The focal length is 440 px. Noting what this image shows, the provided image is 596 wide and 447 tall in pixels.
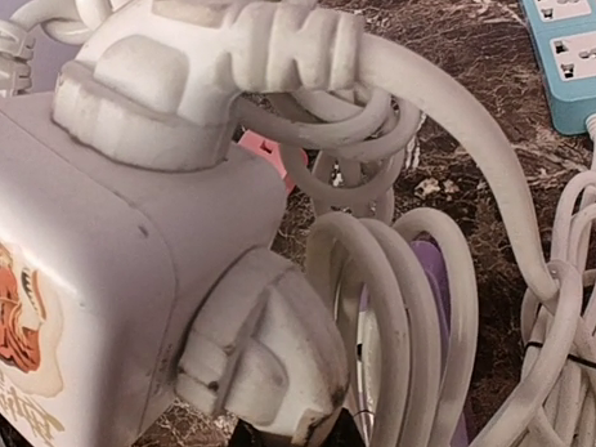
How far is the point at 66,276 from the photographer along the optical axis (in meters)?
0.048

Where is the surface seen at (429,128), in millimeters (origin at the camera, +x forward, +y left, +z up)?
(285, -89, 64)

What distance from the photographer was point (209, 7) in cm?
6.1

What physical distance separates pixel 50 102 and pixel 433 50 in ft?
0.970

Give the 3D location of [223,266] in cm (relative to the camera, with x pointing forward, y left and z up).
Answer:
(6.9, 1.2, -0.7)

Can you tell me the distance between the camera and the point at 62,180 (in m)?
0.055

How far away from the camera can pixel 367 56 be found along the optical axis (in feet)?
0.208

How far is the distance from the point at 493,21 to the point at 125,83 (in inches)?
12.08

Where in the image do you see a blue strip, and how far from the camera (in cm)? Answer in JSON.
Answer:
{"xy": [577, 25], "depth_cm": 21.0}

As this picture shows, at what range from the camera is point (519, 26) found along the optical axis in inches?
10.57

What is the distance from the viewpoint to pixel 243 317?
0.221ft

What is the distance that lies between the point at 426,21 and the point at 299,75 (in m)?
0.303

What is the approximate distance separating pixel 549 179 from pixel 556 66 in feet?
0.218

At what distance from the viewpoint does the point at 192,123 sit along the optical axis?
6.5 cm

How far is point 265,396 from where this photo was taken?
6.9cm

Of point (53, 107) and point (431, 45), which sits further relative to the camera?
point (431, 45)

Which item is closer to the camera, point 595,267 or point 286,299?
point 286,299

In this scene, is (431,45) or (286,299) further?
(431,45)
